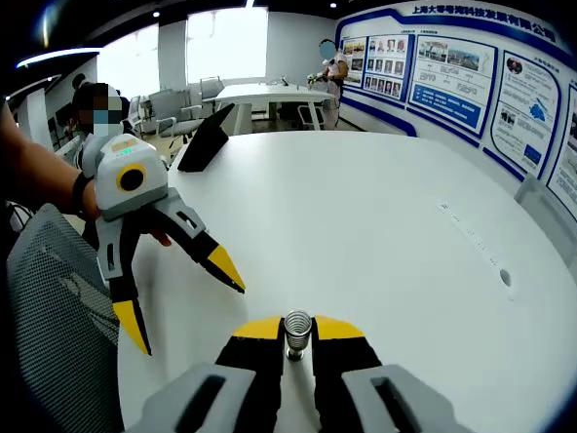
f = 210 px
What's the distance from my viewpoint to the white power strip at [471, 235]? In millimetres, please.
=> 286
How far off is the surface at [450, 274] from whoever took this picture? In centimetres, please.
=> 22.4
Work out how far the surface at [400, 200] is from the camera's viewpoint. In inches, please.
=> 14.3
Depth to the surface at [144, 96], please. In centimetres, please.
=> 306.3
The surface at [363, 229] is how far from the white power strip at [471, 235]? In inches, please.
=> 9.8
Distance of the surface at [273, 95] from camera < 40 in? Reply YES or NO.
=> NO.
